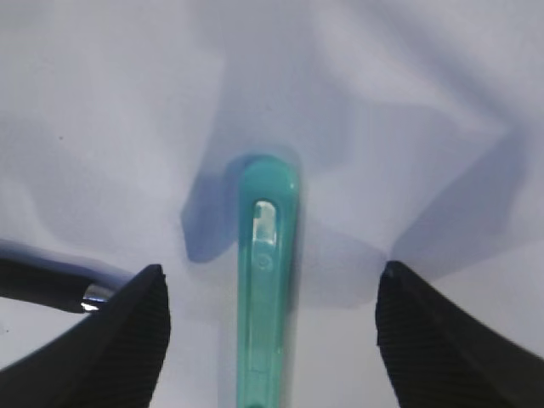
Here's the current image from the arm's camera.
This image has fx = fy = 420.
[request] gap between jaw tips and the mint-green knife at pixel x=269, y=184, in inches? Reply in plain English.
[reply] Measured from the fingertips, the mint-green knife at pixel x=269, y=184 is 1.2 in away.
